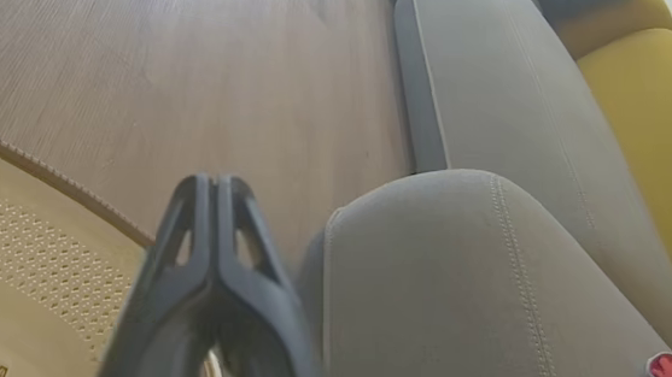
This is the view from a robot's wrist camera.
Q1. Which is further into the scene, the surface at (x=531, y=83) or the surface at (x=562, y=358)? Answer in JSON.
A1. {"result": "surface at (x=531, y=83)"}

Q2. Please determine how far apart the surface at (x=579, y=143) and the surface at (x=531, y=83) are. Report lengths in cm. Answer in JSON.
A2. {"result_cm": 16.3}

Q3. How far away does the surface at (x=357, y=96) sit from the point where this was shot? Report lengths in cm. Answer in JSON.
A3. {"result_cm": 135.1}

